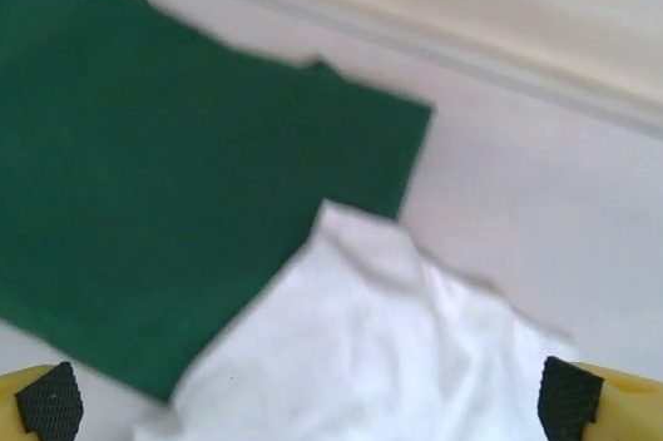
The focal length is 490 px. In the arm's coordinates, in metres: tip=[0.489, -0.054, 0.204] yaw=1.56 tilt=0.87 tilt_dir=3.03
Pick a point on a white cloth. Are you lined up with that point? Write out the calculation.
White cloth: at (374, 394)
Going straight down, the gripper lands at: (272, 409)
Error right in the picture: about 0.056 m
Error up in the picture: about 0.008 m
Picture right, in the arm's axes = (cos(yaw), sin(yaw)) = (cos(1.56), sin(1.56)) = (0.011, 1.000)
Picture up, in the arm's axes = (-sin(yaw), cos(yaw)) = (-1.000, 0.011)
Move = error right * picture right + error up * picture up = 0.056 * (0.011, 1.000) + 0.008 * (-1.000, 0.011) = (-0.007, 0.056) m
Target = tip + move = (0.489, -0.054) + (-0.007, 0.056) = (0.482, 0.002) m
Length of the move = sqrt((-0.007)^2 + 0.056^2) = 0.056 m
Lined up (within 0.02 m)? 0.056 >= 0.02, so no
